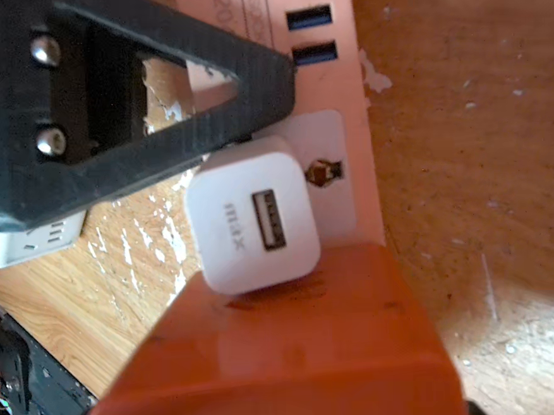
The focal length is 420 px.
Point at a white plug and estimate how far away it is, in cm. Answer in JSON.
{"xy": [252, 214], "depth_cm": 9.7}
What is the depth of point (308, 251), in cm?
9.9
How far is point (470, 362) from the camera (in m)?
0.138
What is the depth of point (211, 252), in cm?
9.8
